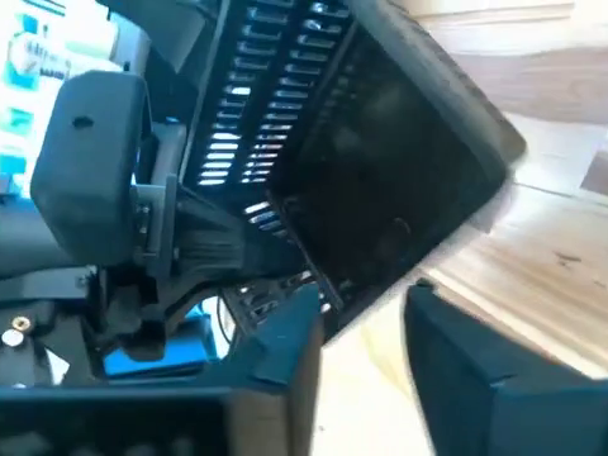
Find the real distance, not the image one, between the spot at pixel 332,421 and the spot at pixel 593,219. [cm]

26.6 centimetres

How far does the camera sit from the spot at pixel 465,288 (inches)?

10.4 inches

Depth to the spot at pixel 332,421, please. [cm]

36.1 centimetres

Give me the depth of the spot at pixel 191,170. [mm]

218 millimetres

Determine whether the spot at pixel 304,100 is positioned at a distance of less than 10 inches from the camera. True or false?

true

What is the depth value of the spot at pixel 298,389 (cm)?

6.5 centimetres

